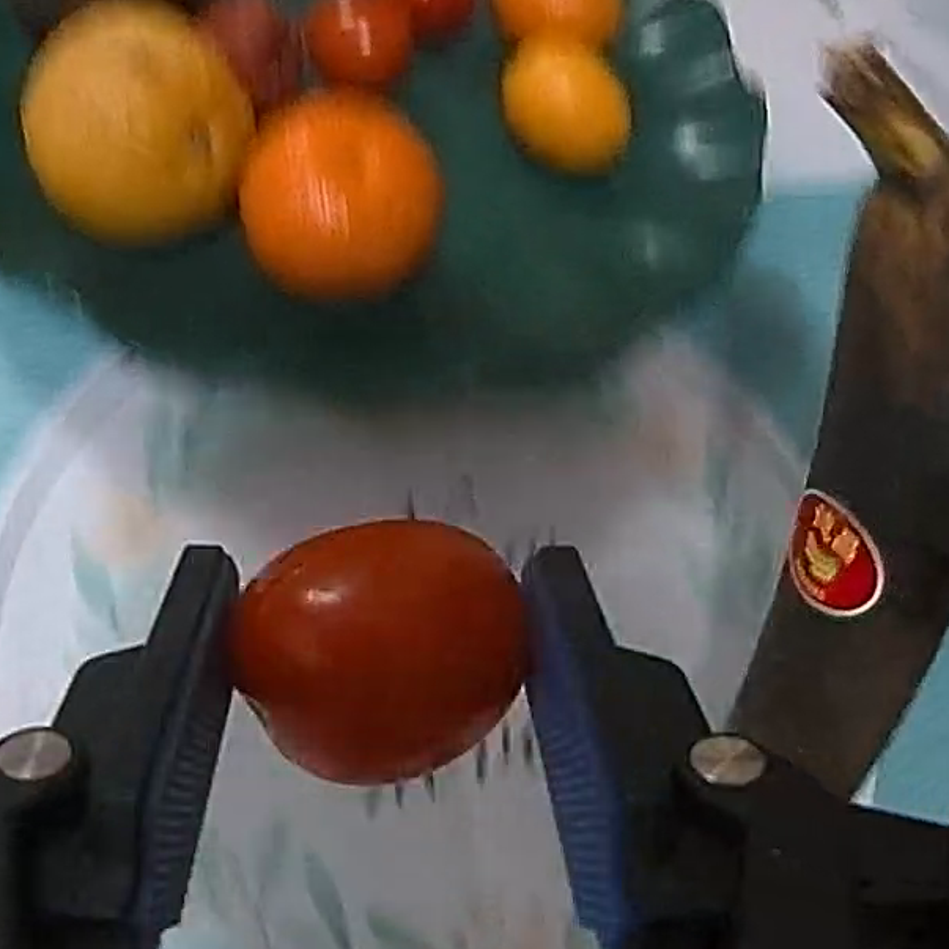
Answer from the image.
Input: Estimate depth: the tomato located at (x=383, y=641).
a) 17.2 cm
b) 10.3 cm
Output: b
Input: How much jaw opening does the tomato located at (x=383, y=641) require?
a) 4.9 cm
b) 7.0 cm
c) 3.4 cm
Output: c
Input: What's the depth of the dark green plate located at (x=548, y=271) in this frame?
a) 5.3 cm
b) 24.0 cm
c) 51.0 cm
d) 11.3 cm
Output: b
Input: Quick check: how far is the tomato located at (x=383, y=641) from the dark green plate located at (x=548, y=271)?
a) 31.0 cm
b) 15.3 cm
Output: b
